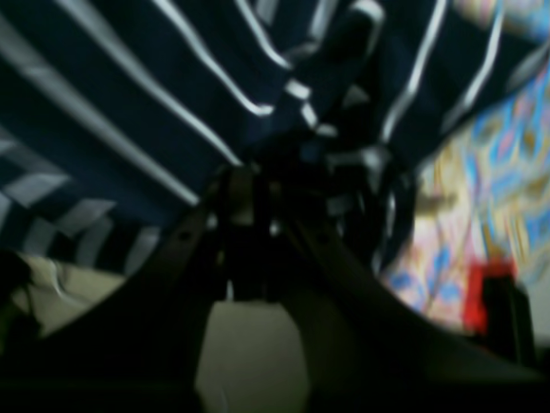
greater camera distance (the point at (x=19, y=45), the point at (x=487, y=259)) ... point at (x=487, y=259)
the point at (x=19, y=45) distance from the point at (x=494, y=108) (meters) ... 0.256
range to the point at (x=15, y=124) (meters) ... 0.149
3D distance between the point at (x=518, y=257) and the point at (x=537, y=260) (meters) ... 0.020
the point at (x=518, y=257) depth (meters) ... 0.238
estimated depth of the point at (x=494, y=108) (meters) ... 0.192
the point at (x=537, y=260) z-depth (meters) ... 0.244
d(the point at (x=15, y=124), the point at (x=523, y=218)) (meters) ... 0.316
